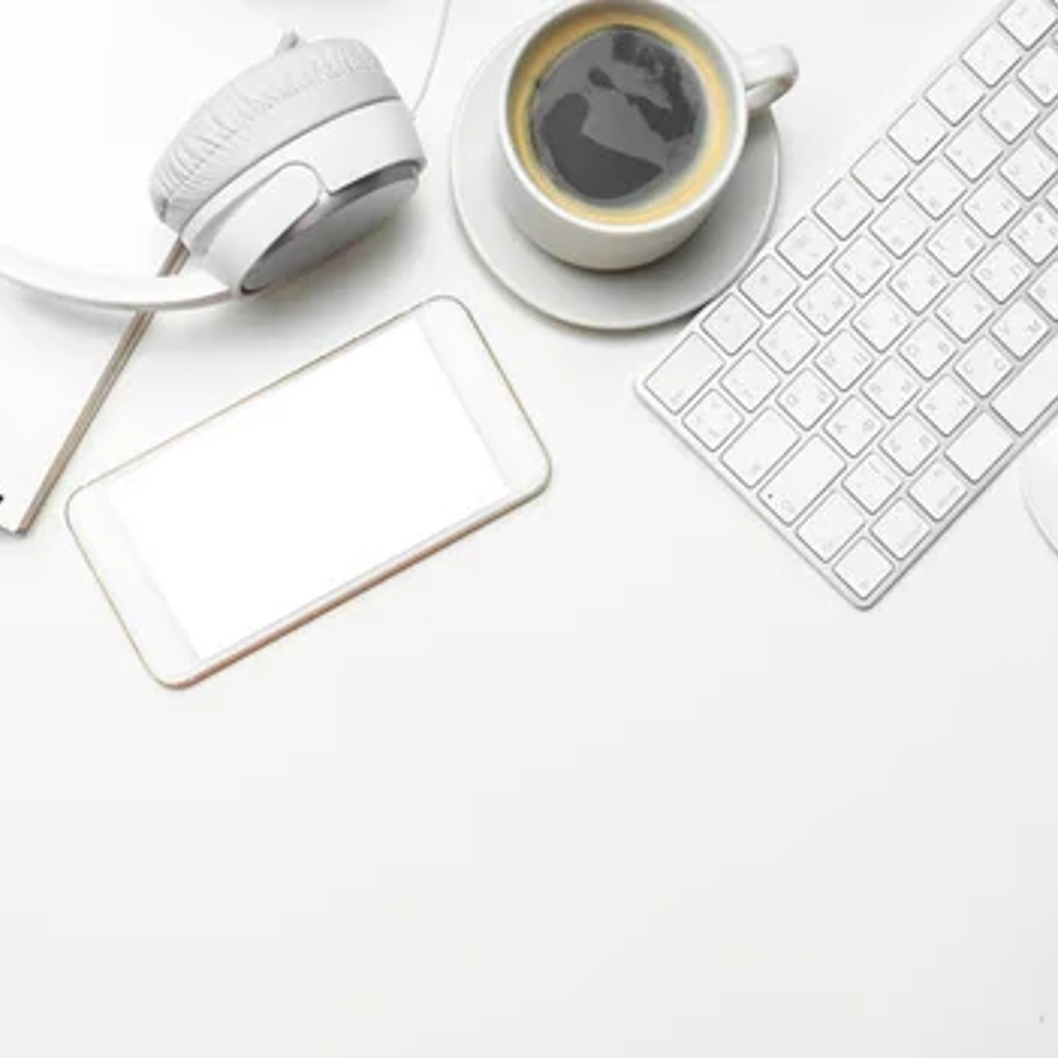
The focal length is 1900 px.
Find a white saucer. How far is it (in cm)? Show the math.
Position in the image: (607, 287)
Endpoints: (453, 191), (752, 260)
Apparent span = sqrt((752 - 453)^2 + (260 - 191)^2) = 307 px
Physical span: about 10.9 cm
Depth = focal length * physical span / apparent span = 1900 * 10.9 / 307 = 67.5 cm
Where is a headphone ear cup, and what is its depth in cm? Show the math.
Position in the image: (263, 122)
Endpoints: (152, 194), (369, 49)
Apparent span = sqrt((369 - 152)^2 + (194 - 49)^2) = 261 px
Physical span: about 8.4 cm
Depth = focal length * physical span / apparent span = 1900 * 8.4 / 261 = 61.1 cm
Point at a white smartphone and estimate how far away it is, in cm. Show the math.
Position in the image: (311, 492)
Endpoints: (113, 601), (504, 384)
Apparent span = sqrt((504 - 113)^2 + (601 - 384)^2) = 447 px
Physical span: about 16.0 cm
Depth = focal length * physical span / apparent span = 1900 * 16.0 / 447 = 68.0 cm
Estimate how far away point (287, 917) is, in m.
0.684
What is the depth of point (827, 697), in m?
0.691
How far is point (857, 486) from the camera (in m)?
0.679
